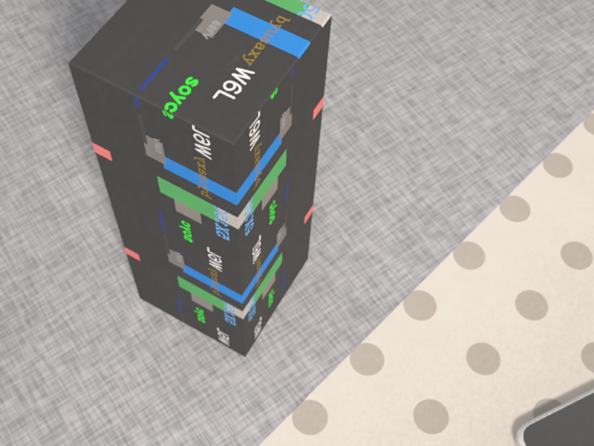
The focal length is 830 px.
**The point at (120, 250) and the point at (241, 56): which of them is farther from the lens?**
the point at (120, 250)

**how far away is the box at (209, 150) from the camera in this shot
Roughly is fine. Spell it out.**
thirty centimetres

**Can you see whether the point at (8, 383) or the point at (288, 127) is farther from the camera?**
the point at (8, 383)

**From the box at (209, 150), how far is the point at (254, 387)? Roughly is fine. Spell it out.**
nineteen centimetres

**Give me the depth of the point at (254, 387). Roughly is fine. Spell it out.**
forty-five centimetres

